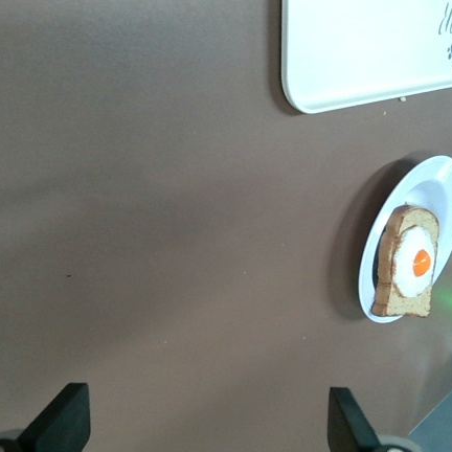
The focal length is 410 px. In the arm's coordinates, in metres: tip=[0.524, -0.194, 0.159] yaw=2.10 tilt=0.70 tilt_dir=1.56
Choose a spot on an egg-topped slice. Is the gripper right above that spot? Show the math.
Egg-topped slice: at (410, 262)
Spot straight below the gripper: (82, 267)
Gap right in the image ~ 0.367 m
Gap up in the image ~ -0.091 m
Image right, in the arm's axes = (cos(yaw), sin(yaw)) = (cos(2.10), sin(2.10)) = (-0.505, 0.863)
Image up, in the arm's axes = (-sin(yaw), cos(yaw)) = (-0.863, -0.505)
Move = gap right * image right + gap up * image up = 0.367 * (-0.505, 0.863) + (-0.091) * (-0.863, -0.505) = (-0.107, 0.363) m
Target = tip + move = (0.524, -0.194) + (-0.107, 0.363) = (0.417, 0.169) m
Length of the move = sqrt((-0.107)**2 + 0.363**2) = 0.378 m
Lined up (within 0.02 m)? 0.378 >= 0.02, so no
